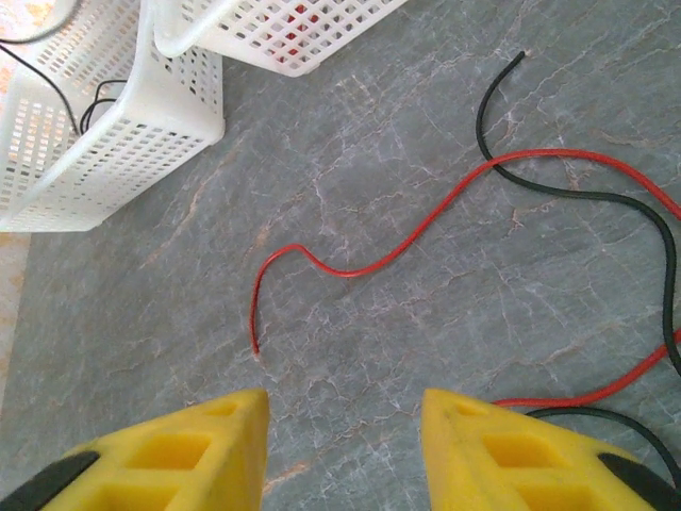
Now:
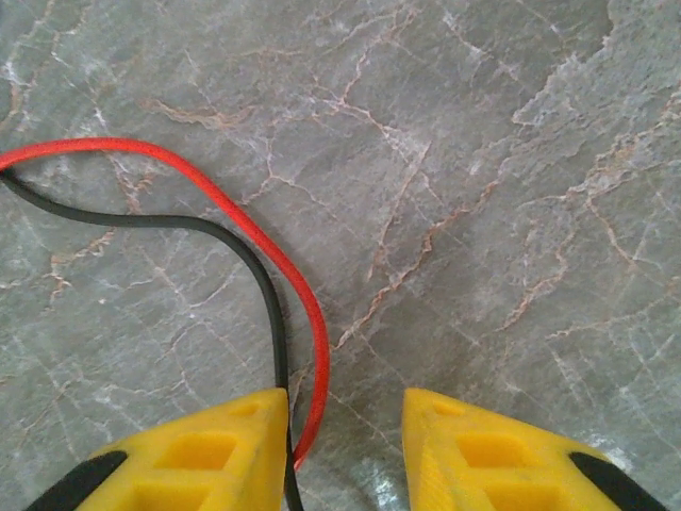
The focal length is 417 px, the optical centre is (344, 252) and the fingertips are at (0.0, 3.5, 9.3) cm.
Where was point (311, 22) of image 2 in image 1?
out of view
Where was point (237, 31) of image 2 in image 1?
[666, 94]
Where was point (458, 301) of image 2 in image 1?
out of view
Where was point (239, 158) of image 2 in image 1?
[656, 164]
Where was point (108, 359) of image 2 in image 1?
[539, 268]
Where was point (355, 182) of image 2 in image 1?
out of view
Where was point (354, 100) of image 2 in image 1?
out of view
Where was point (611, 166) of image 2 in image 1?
out of view
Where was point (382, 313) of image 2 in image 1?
out of view
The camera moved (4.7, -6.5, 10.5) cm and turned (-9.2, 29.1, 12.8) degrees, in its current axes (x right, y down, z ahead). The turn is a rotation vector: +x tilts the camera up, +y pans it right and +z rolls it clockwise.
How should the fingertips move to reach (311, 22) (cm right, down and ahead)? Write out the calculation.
Same point in image 1: out of view, so can't triangulate
Estimated depth ≈ 10.5 cm
Right of the camera = (x − centre x) × depth / focal length = (311 − 344) × 10.5 / 417 = -0.8 cm
Down from the camera = (y − centre y) × depth / focal length = (22 − 252) × 10.5 / 417 = -5.8 cm
From the fingertips = (right, down, depth) − fingertips = (-0.8, -5.8, 10.5) − (0.0, 3.5, 9.3) = (-0.8, -9.3, 1.2) cm
Is that point where the fingertips would close? no
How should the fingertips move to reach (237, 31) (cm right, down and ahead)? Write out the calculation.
Same point in image 1: (666, 94)
Lens distortion: small
With the camera's turn undone = (666, 94) rotated by (9.2, -29.1, -12.8) degrees = (378, 12)
Parallax in x = 378 − 237 = 141 px
Pixels from centre = 378 − 344 = 34 px
Depth = (focal length × move right − pixels from centre × move ahead) / parallax = (417 × 4.7 − 34 × 10.5) / 141 = (1959.9 − 357) / 141 = 1602.9 / 141 = 11.4 cm
Right of the camera = (x − centre x) × depth / focal length = (237 − 344) × 11.4 / 417 = -2.9 cm
Down from the camera = (y − centre y) × depth / focal length = (31 − 252) × 11.4 / 417 = -6.0 cm
From the fingertips = (right, down, depth) − fingertips = (-2.9, -6.0, 11.4) − (0.0, 3.5, 9.3) = (-2.9, -9.5, 2.1) cm
Is that point where the fingertips would close? no
